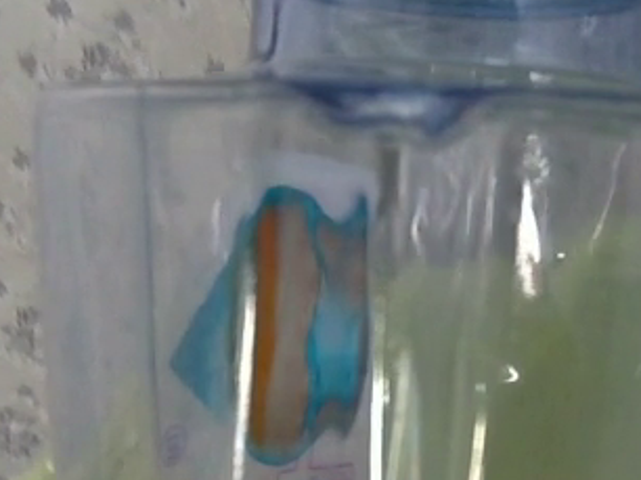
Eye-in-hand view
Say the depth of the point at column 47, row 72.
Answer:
~44.1 cm
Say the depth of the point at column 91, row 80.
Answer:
~45.1 cm
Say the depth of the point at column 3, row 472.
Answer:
~58.2 cm
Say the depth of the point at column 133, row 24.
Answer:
~44.3 cm
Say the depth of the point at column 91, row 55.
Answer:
~44.5 cm
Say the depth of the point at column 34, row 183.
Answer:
~46.9 cm
